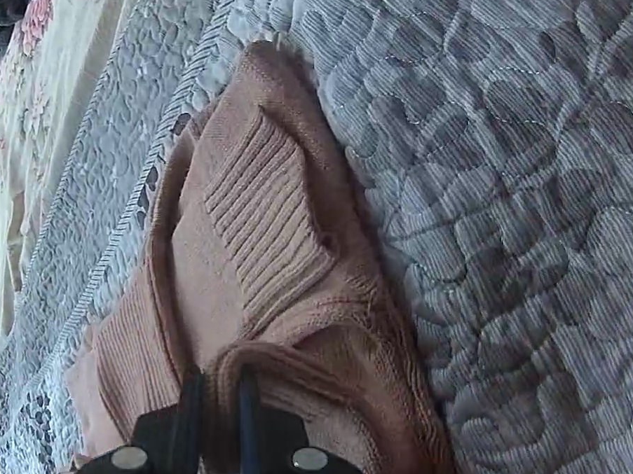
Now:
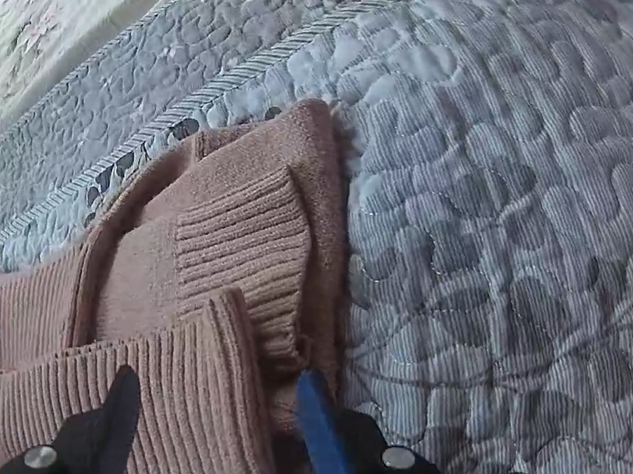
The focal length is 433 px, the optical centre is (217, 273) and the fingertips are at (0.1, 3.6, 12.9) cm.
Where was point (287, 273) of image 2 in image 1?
[293, 188]
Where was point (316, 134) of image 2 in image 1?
[268, 68]
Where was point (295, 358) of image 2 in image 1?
[324, 254]
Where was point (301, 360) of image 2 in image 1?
[330, 254]
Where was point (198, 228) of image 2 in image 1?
[218, 194]
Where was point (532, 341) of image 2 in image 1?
[525, 136]
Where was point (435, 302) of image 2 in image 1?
[424, 148]
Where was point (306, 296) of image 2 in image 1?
[315, 198]
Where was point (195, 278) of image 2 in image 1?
[234, 235]
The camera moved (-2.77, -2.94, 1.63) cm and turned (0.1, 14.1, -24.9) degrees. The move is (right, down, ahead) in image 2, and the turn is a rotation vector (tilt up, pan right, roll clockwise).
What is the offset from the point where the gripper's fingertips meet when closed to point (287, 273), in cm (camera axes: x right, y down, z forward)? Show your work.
Match in image 1: (293, 188)
Lens distortion: small
Corrected for the turn = (293, 188) rotated by (-0.1, -14.1, 24.9) degrees = (217, 207)
Parallax in x = 217 - 287 = -70 px
Pixels from centre = 217 - 217 = 0 px
Depth = (focal length × move right - pixels from centre × move ahead) / parallax = (433 × (-2.77) - 0 × 1.63) / (-70) = (-1199.41 - 0) / (-70) = -1199.41 / (-70) = 17.1 cm
Right of the camera = (x - centre x) × depth / focal length = (287 - 217) × 17.1 / 433 = 2.8 cm
Down from the camera = (y - centre y) × depth / focal length = (273 - 273) × 17.1 / 433 = 0.0 cm
Offset = (right, down, depth) - fingertips = (2.8, 0.0, 17.1) - (0.1, 3.6, 12.9) = (2.7, -3.6, 4.2) cm
If I closed now, would that point be between the fingertips? no
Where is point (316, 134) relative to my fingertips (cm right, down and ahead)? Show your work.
Match in image 1: (268, 68)
Lens distortion: too large to triangulate
Estimated depth ≈ 19.4 cm
Right of the camera ≈ 4.7 cm
Down from the camera ≈ -6.6 cm
Offset = (right, down, depth) - fingertips = (4.7, -6.6, 19.4) - (0.1, 3.6, 12.9) = (4.6, -10.2, 6.5) cm
If I closed now, would that point be between the fingertips? no
